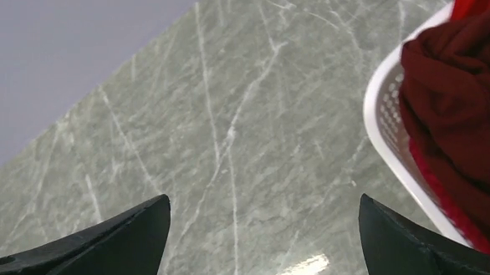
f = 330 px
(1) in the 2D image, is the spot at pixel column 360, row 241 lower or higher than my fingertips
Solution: The spot at pixel column 360, row 241 is lower in the 2D image.
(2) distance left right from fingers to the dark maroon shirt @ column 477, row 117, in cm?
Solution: Best guess: 15.4 cm right.
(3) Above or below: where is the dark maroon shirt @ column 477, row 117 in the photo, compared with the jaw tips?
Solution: The dark maroon shirt @ column 477, row 117 appears above the jaw tips in the photo.
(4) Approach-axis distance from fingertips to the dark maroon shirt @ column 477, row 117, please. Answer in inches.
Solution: 4.0 in forward.
